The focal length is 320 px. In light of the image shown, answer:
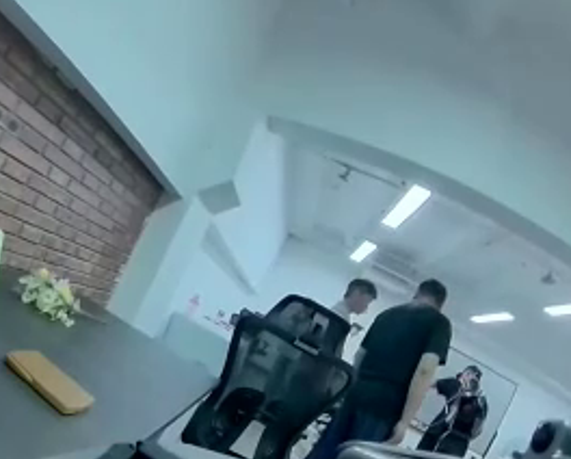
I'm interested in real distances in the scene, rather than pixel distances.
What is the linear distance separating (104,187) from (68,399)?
1.126m

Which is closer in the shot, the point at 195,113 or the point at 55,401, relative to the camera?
the point at 55,401

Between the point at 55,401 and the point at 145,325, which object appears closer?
the point at 55,401

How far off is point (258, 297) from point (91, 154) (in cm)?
462.0

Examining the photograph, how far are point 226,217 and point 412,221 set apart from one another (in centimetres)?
296.6

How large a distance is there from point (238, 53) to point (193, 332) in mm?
1932

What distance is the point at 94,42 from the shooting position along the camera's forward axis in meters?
0.814

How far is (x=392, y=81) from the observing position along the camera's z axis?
6.823ft

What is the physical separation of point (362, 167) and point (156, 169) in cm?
283.6

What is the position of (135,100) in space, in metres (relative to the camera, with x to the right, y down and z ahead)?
(-0.514, -0.499, 1.104)

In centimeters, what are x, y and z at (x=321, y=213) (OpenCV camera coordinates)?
(54.9, -25.0, 538.1)

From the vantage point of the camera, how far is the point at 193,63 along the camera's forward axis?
1.407 meters

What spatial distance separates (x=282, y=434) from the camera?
1.248 metres

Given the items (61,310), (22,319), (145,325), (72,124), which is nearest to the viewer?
(22,319)

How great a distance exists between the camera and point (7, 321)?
47.6cm

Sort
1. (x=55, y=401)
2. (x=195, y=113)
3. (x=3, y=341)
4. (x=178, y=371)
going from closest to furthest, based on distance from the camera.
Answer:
1. (x=55, y=401)
2. (x=3, y=341)
3. (x=178, y=371)
4. (x=195, y=113)

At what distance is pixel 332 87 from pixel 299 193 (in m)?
2.940

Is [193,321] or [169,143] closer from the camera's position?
[169,143]

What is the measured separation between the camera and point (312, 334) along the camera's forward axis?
1.234 m

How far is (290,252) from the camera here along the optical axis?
5708 mm

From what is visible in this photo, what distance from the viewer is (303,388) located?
1265 mm

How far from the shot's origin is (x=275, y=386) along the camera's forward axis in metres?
1.270

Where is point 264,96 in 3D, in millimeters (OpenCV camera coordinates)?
(-90, -820, 2057)
